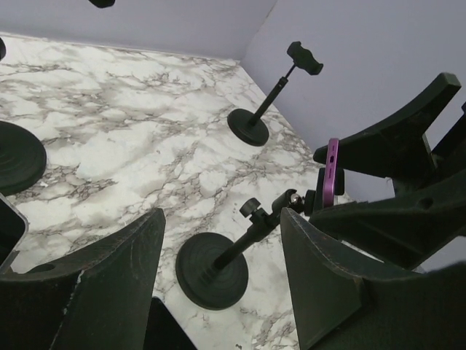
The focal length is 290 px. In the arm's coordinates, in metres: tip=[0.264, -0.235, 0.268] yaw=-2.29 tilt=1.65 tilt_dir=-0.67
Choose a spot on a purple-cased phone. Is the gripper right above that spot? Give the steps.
Purple-cased phone: at (332, 153)
Spot straight below the gripper: (113, 340)
Gap right in the picture: about 0.089 m
Gap up in the picture: about 0.086 m
Picture right, in the arm's axes = (cos(yaw), sin(yaw)) = (cos(-2.29), sin(-2.29)) = (-0.659, -0.752)
Picture up, in the arm's axes = (-sin(yaw), cos(yaw)) = (0.752, -0.659)
Move = gap right * picture right + gap up * picture up = 0.089 * (-0.659, -0.752) + 0.086 * (0.752, -0.659) = (0.006, -0.124) m
Goal = tip + move = (0.264, -0.235) + (0.006, -0.124) = (0.270, -0.359) m
Distance to move = sqrt(0.006^2 + (-0.124)^2) = 0.124 m
Lined up (within 0.02 m)? 0.124 >= 0.02, so no
